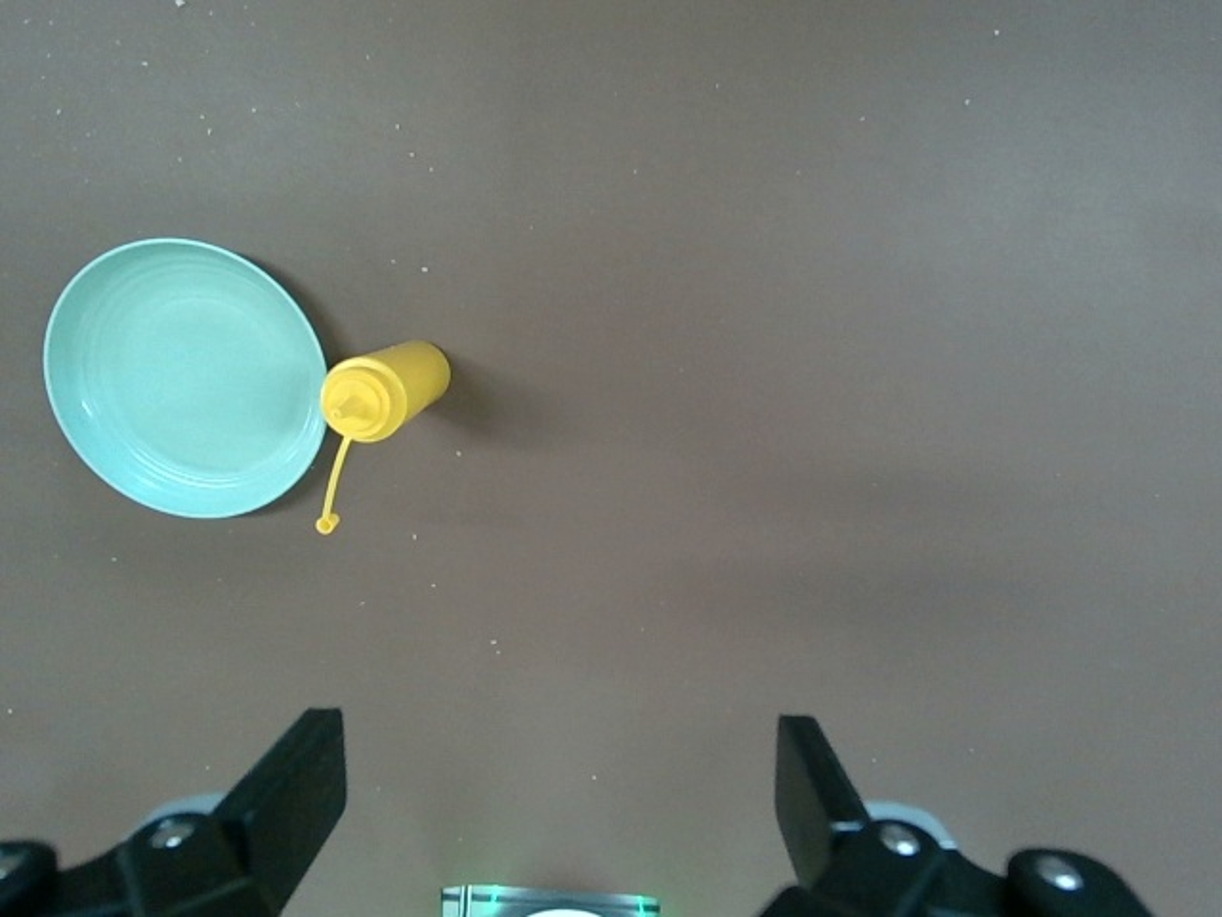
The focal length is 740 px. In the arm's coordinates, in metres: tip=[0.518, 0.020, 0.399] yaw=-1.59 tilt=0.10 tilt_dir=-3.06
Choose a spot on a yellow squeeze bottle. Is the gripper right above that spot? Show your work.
Yellow squeeze bottle: at (375, 392)
Spot straight below the gripper: (590, 426)
Gap right in the picture: about -0.112 m
Gap up in the picture: about 0.045 m
Picture right, in the arm's axes = (cos(yaw), sin(yaw)) = (cos(-1.59), sin(-1.59)) = (-0.019, -1.000)
Picture up, in the arm's axes = (-sin(yaw), cos(yaw)) = (1.000, -0.019)
Move = gap right * picture right + gap up * picture up = -0.112 * (-0.019, -1.000) + 0.045 * (1.000, -0.019) = (0.047, 0.111) m
New position = tip + move = (0.518, 0.020) + (0.047, 0.111) = (0.565, 0.131) m
Length of the move = sqrt(0.047^2 + 0.111^2) = 0.121 m
Lined up (within 0.02 m)? 0.121 >= 0.02, so no
